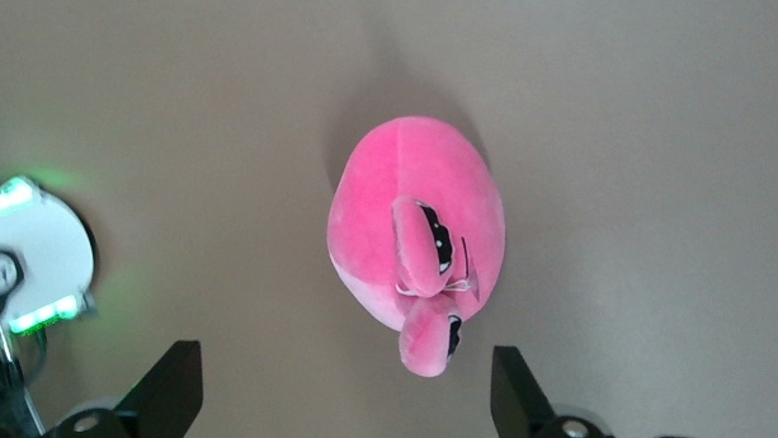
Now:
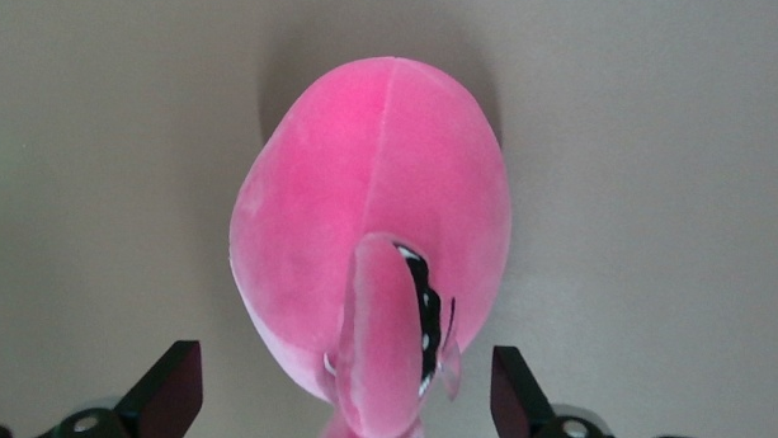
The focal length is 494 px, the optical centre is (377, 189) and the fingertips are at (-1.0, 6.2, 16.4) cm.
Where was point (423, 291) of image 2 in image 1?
[433, 222]
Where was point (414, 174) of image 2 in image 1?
[421, 172]
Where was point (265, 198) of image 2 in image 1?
[344, 209]
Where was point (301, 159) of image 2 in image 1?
[359, 182]
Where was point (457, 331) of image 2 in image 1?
[473, 261]
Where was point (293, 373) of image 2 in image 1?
[382, 310]
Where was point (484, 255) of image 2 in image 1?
[476, 211]
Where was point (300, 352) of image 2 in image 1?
[382, 288]
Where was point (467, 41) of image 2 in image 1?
[446, 98]
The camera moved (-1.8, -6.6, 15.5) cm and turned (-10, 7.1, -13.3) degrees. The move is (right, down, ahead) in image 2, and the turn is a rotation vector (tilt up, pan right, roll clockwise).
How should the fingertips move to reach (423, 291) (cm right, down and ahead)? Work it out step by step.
Match in image 1: (433, 222)
Lens distortion: small
Corrected for the turn = (433, 222) rotated by (10, -7.1, 13.3) degrees = (373, 141)
Disparity in y = 141 - 291 = -150 px
Pixels from centre = 141 - 189 = -48 px
Depth = (focal length · move down - pixels from centre · move ahead) / disparity = (494 · (-6.6) - (-48) · 15.5) / (-150) = (-3260.4 - (-744)) / (-150) = -2516.4 / (-150) = 16.8 cm
Right of the camera = (x - centre x) · depth / focal length = (423 - 377) · 16.8 / 494 = 1.6 cm
Down from the camera = (y - centre y) · depth / focal length = (291 - 189) · 16.8 / 494 = 3.5 cm
From the fingertips = (right, down, depth) - fingertips = (1.6, 3.5, 16.8) - (-1.0, 6.2, 16.4) = (2.6, -2.7, 0.4) cm
Would the fingertips close on that exact spot? no
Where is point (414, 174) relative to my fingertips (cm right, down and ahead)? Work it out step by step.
Match in image 1: (421, 172)
Lens distortion: small
Corrected for the turn = (421, 172) rotated by (10, -7.1, 13.3) degrees = (373, 89)
Disparity in y = 89 - 174 = -85 px
Pixels from centre = 89 - 189 = -100 px
Depth = (focal length · move down - pixels from centre · move ahead) / disparity = (494 · (-6.6) - (-100) · 15.5) / (-85) = (-3260.4 - (-1550)) / (-85) = -1710.4 / (-85) = 20.1 cm
Right of the camera = (x - centre x) · depth / focal length = (414 - 377) · 20.1 / 494 = 1.5 cm
Down from the camera = (y - centre y) · depth / focal length = (174 - 189) · 20.1 / 494 = -0.6 cm
From the fingertips = (right, down, depth) - fingertips = (1.5, -0.6, 20.1) - (-1.0, 6.2, 16.4) = (2.5, -6.8, 3.7) cm
Would the fingertips close on that exact spot? no
